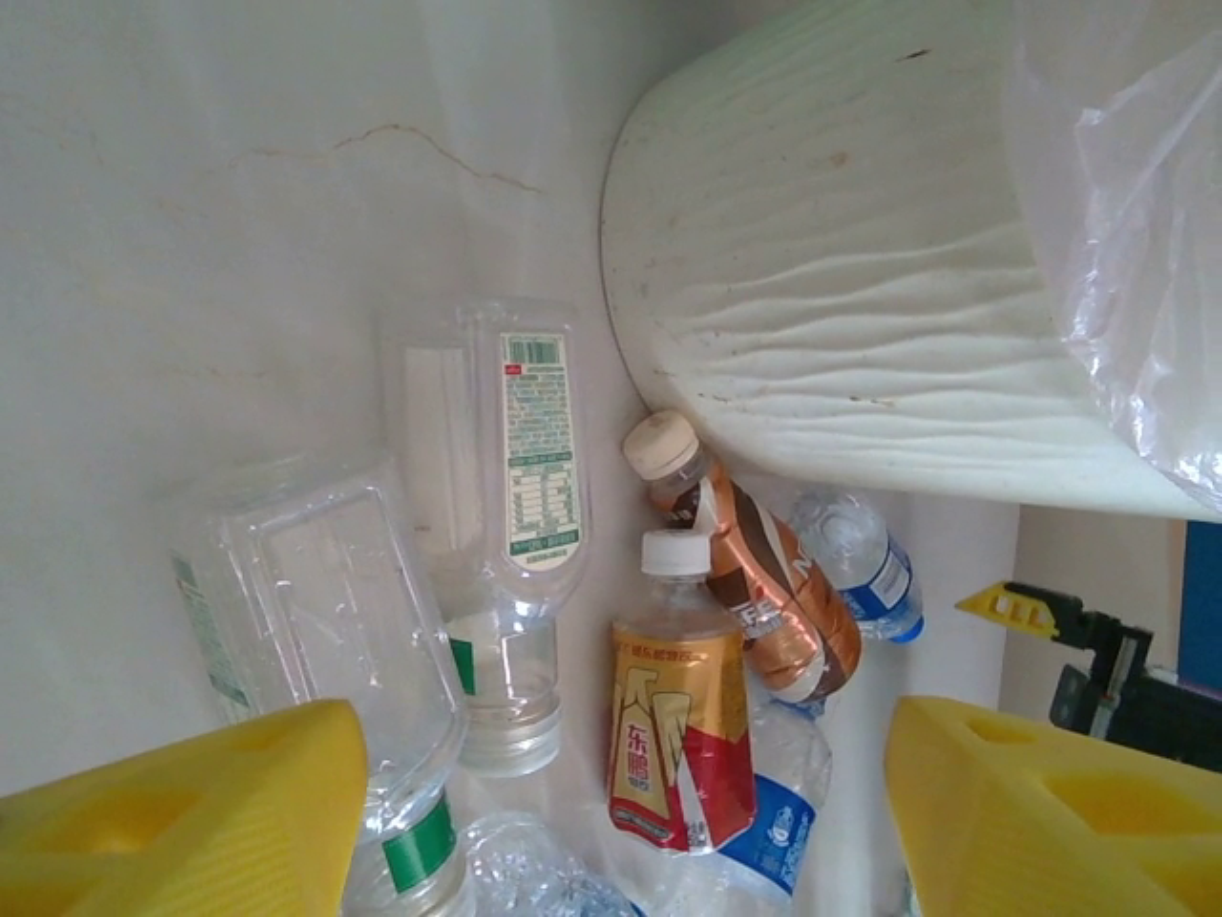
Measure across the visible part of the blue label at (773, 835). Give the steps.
True span ≈ 3.9 cm
Opposite edges: (756, 871), (794, 794)
Apparent span = sqrt((794 - 756)^2 + (871 - 794)^2) = 86 px
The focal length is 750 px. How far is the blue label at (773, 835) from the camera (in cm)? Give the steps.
Distance from the camera = focal length * true span / apparent span = 750 * 3.9 / 86 = 34.0 cm
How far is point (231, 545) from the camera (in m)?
0.18
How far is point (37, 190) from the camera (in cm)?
19.9
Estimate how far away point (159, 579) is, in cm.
22.0
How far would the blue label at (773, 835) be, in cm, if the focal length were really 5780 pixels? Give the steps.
Distance from the camera = focal length * true span / apparent span = 5780 * 3.9 / 86 = 262.1 cm
